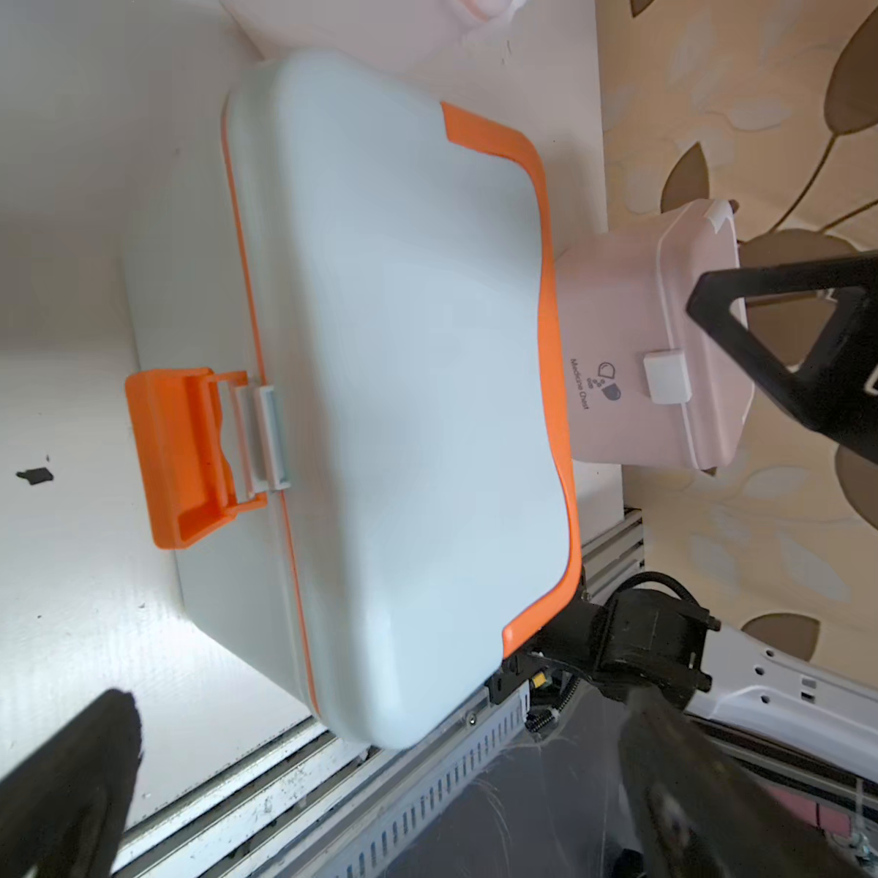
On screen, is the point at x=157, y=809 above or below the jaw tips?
below
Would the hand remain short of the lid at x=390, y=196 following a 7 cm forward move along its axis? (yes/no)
yes
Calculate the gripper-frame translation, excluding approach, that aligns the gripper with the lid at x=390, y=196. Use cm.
right: 0.3 cm; up: 8.1 cm
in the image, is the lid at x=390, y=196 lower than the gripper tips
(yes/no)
no
